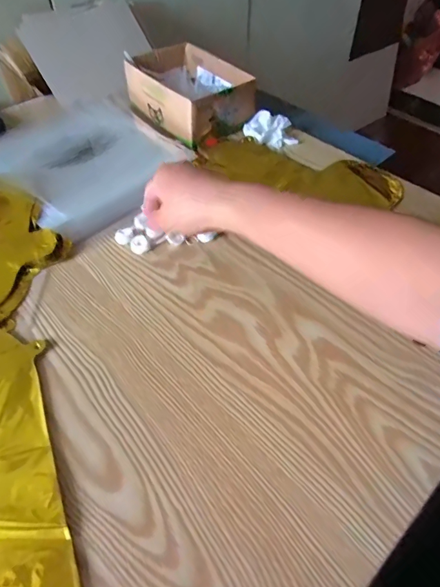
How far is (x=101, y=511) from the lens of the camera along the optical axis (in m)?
0.299

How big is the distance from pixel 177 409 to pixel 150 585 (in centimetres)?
12.4

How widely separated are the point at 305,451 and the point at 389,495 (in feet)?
0.218

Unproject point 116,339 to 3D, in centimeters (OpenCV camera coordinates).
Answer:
(-10.1, 4.5, 39.5)

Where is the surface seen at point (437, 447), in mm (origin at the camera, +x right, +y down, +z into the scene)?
(172, 122, 320)

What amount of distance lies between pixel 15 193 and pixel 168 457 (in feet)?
1.277

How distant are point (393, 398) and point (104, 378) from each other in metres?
0.256

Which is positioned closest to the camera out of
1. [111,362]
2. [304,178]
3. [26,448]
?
[26,448]

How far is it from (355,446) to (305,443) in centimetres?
4.0

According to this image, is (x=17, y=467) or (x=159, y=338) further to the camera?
(x=159, y=338)

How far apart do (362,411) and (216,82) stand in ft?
1.862

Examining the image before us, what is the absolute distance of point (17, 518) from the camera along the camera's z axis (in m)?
0.293

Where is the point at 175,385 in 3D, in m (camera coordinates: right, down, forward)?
(-0.040, 0.083, 0.363)

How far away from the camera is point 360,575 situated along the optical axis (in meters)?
0.269

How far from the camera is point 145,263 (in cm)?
46.3

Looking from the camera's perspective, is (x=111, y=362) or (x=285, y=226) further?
(x=111, y=362)

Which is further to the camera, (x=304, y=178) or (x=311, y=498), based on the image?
(x=304, y=178)

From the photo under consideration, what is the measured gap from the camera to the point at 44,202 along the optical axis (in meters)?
0.504

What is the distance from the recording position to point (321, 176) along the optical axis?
1.868 feet

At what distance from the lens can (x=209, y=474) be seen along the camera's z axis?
313mm

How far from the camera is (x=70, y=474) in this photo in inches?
12.42

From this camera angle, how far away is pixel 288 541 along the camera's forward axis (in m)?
0.284

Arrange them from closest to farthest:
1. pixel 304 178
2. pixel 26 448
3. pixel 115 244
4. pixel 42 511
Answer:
pixel 42 511 → pixel 26 448 → pixel 115 244 → pixel 304 178
